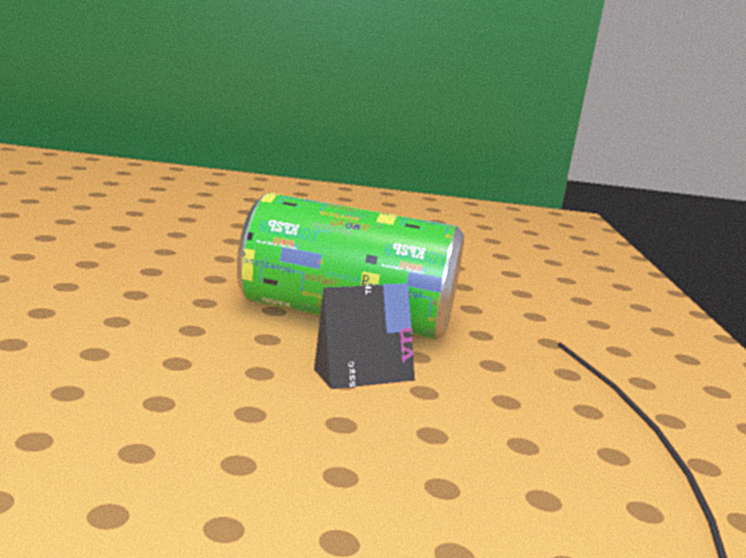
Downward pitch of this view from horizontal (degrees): 19 degrees
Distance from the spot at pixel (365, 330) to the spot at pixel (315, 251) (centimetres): 6.2 cm
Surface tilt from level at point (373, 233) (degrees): 35 degrees
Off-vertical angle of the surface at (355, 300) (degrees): 26 degrees
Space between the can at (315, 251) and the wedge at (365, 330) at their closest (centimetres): 1.5 cm
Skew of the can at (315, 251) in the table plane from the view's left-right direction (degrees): 12 degrees
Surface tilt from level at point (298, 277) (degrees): 86 degrees
